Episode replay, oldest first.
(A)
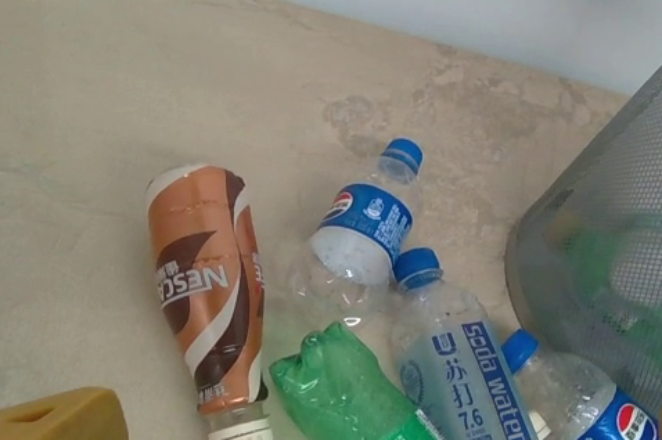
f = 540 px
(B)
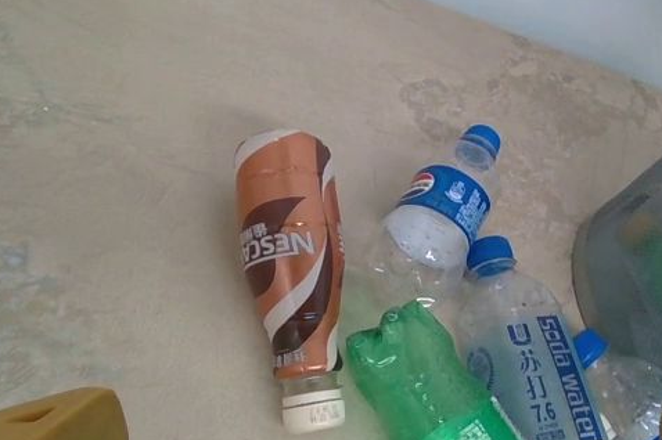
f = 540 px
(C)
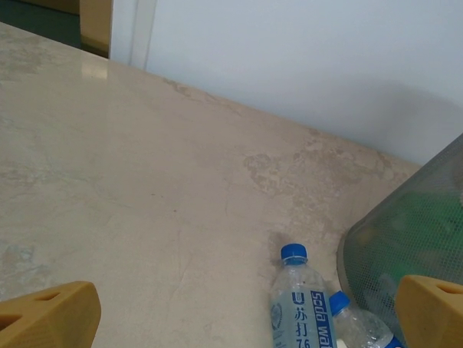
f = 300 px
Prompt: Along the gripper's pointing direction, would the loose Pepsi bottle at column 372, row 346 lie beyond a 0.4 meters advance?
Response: no

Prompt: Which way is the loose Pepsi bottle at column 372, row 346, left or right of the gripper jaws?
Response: right

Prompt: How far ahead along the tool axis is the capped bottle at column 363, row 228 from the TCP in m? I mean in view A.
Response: 0.235 meters

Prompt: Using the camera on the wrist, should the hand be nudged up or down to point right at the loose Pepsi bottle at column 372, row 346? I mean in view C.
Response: down

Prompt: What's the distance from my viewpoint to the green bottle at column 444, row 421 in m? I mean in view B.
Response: 0.267 meters

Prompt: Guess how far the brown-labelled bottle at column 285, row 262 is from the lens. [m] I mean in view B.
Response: 0.282 meters

